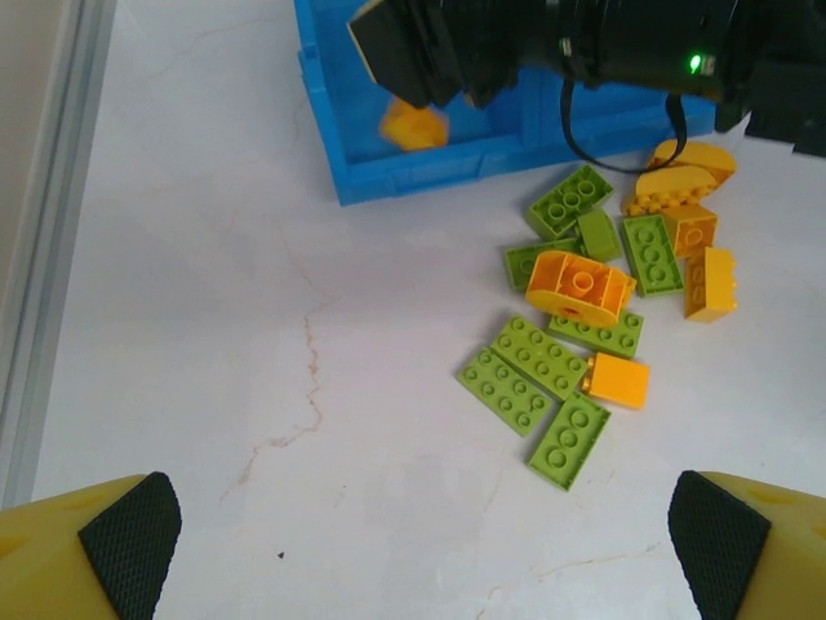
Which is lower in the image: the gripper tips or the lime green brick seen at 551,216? The gripper tips are lower in the image.
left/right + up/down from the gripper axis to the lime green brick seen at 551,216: In the gripper's frame, pointing the fingers straight at the lime green brick seen at 551,216 calls for a shift of 10.2 centimetres right and 3.3 centimetres down.
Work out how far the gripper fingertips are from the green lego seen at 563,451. The fingertips are 27.9 centimetres from the green lego seen at 563,451.
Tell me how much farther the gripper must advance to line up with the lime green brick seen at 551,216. It's 31.5 centimetres.
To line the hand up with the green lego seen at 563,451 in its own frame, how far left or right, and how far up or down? The in-plane displacement from the gripper axis to the green lego seen at 563,451 amounts to 9.9 centimetres right and 16.6 centimetres down.
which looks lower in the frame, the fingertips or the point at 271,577 The point at 271,577 is lower in the frame.
